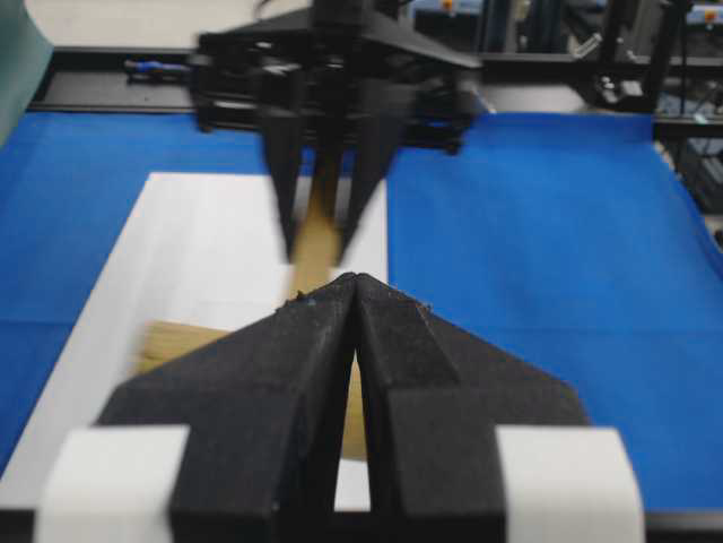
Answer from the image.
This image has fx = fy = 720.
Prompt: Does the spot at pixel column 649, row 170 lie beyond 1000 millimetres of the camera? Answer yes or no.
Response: no

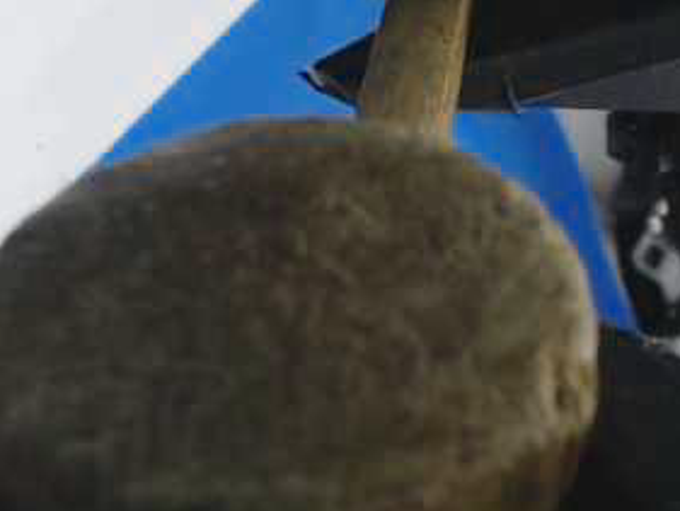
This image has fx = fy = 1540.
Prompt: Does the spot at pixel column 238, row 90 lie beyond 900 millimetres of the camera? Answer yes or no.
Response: no

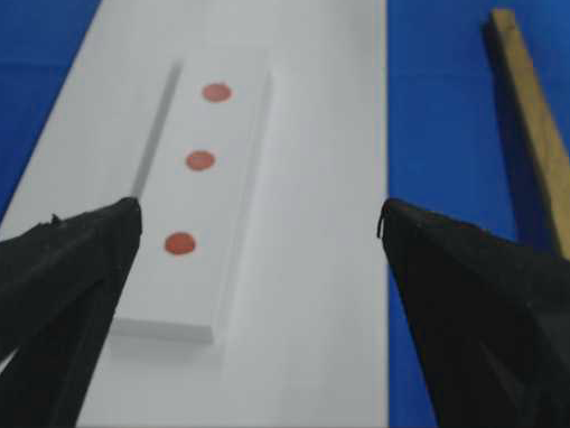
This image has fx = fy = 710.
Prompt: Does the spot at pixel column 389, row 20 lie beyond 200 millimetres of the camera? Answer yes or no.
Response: yes

